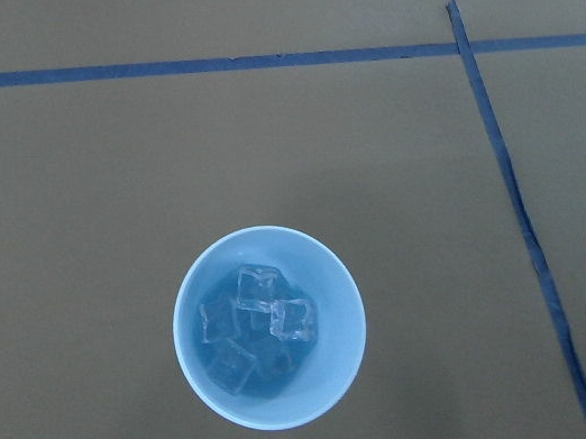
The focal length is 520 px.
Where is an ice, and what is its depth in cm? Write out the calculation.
Location: (291, 316)
Edge pixels: (271, 319), (314, 319)
Size in the image = 314 - 271 = 43 px
Actual size ~ 2.2 cm
Distance = focal length * actual size / size in the image = 520 * 2.2 / 43 = 26.6 cm
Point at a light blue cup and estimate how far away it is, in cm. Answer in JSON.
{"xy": [311, 267], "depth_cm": 24.2}
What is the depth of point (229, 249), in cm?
23.7
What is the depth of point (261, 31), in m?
0.357
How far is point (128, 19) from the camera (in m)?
0.348
